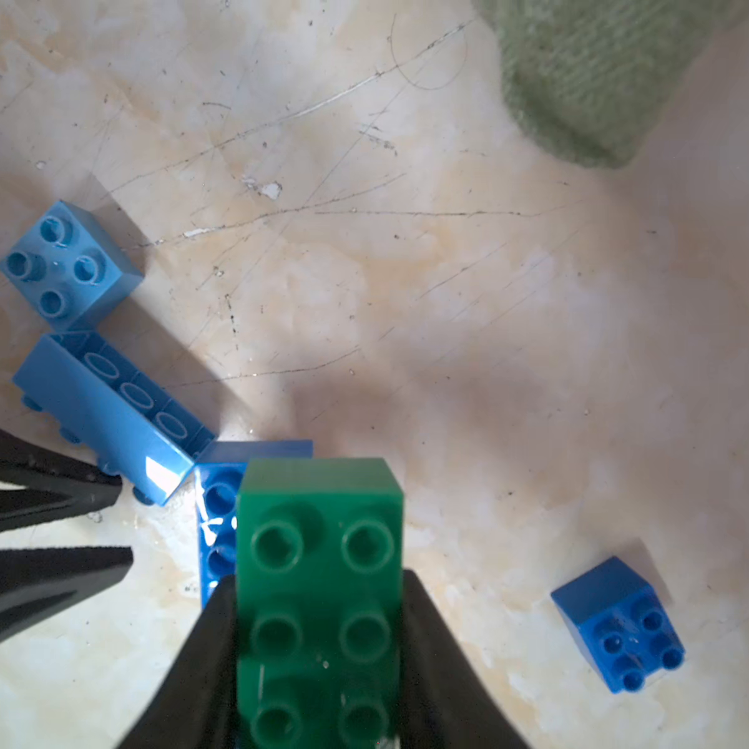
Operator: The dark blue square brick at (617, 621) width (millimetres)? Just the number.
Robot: 33
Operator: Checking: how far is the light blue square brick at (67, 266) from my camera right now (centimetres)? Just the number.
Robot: 14.8
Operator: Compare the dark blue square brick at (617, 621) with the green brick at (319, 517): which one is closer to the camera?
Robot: green brick
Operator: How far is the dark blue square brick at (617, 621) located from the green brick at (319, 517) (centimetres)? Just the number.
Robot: 15.3
